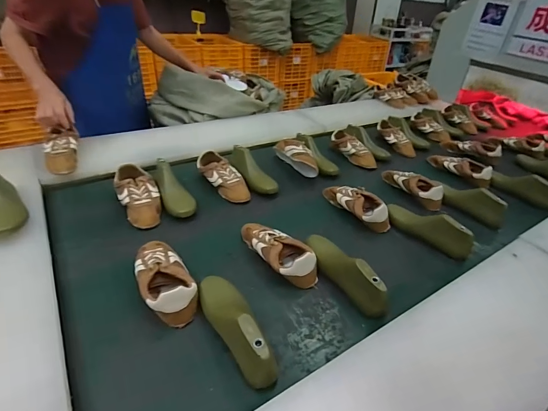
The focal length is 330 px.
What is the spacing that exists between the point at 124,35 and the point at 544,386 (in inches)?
61.25

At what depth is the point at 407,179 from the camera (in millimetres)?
1045

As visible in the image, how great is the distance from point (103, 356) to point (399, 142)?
1239 mm

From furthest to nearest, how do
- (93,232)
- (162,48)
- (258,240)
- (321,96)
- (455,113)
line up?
(321,96)
(455,113)
(162,48)
(93,232)
(258,240)

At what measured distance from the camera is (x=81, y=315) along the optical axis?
2.134 feet

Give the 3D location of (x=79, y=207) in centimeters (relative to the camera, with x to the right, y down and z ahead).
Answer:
(-52.1, 0.4, 94.3)

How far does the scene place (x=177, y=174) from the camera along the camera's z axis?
1067mm

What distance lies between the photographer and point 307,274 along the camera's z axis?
27.76 inches

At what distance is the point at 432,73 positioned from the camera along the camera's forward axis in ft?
6.660

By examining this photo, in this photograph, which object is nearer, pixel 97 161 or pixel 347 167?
pixel 97 161

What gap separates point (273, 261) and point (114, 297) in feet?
1.064

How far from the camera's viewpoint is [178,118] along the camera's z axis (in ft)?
4.640

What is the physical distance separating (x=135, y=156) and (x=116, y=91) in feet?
1.245

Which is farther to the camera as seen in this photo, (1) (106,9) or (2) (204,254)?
(1) (106,9)

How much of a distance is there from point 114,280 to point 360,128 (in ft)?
3.556

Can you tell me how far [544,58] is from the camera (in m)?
1.496

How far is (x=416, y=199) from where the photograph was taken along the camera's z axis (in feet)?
3.340

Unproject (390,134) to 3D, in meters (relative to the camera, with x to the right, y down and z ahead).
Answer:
(0.508, -0.308, 1.392)

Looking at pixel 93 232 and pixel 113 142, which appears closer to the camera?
pixel 93 232

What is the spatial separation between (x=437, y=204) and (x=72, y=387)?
0.968 metres

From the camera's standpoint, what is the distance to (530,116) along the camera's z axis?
188.7 centimetres

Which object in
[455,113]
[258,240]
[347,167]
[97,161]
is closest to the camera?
[258,240]

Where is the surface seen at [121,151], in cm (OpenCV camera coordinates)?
(-48.4, -17.2, 110.8)
